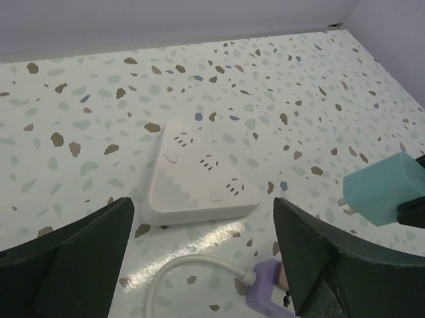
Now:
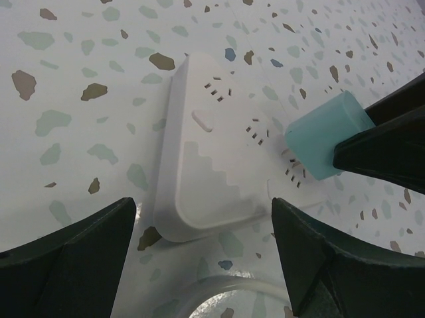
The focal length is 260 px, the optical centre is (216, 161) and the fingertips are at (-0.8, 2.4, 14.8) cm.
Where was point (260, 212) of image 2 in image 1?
[203, 207]
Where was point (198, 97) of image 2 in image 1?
[169, 145]
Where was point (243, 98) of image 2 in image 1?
[201, 143]
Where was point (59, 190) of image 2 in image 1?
[91, 203]
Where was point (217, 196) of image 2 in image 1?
[174, 197]
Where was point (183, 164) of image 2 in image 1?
[155, 180]
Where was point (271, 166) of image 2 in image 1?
[215, 182]
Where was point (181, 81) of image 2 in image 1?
[160, 138]
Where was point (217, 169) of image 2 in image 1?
[176, 183]
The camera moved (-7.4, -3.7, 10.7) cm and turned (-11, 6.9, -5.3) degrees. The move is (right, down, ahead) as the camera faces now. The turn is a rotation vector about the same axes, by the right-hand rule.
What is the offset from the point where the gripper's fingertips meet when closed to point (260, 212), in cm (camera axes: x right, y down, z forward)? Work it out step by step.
Same point in image 1: (203, 207)
Lens distortion: small
Without the rotation = (203, 207) rotated by (11, -6.9, 5.3) degrees = (170, 154)
Disparity in x = 170 - 260 = -90 px
Pixels from centre = 170 - 216 = -46 px
Depth = (focal length * move right - pixels from centre * move ahead) / disparity = (260 * (-7.4) - (-46) * 10.7) / (-90) = (-1924 - (-492.2)) / (-90) = -1431.8 / (-90) = 15.9 cm
Right of the camera = (x - centre x) * depth / focal length = (260 - 216) * 15.9 / 260 = 2.7 cm
Down from the camera = (y - centre y) * depth / focal length = (212 - 161) * 15.9 / 260 = 3.1 cm
Offset = (right, down, depth) - fingertips = (2.7, 3.1, 15.9) - (-0.8, 2.4, 14.8) = (3.5, 0.7, 1.1) cm
Would closing now pinch that exact spot? maybe
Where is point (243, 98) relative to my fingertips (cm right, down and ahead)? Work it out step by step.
Same point in image 1: (201, 143)
Lens distortion: small
Without the rotation = (201, 143) rotated by (11, -6.9, 5.3) degrees = (172, 88)
Disparity in x = 172 - 243 = -71 px
Pixels from centre = 172 - 216 = -44 px
Depth = (focal length * move right - pixels from centre * move ahead) / disparity = (260 * (-7.4) - (-44) * 10.7) / (-71) = (-1924 - (-470.8)) / (-71) = -1453.2 / (-71) = 20.5 cm
Right of the camera = (x - centre x) * depth / focal length = (243 - 216) * 20.5 / 260 = 2.1 cm
Down from the camera = (y - centre y) * depth / focal length = (98 - 161) * 20.5 / 260 = -5.0 cm
Offset = (right, down, depth) - fingertips = (2.1, -5.0, 20.5) - (-0.8, 2.4, 14.8) = (2.9, -7.4, 5.7) cm
Would closing now pinch that exact spot? no
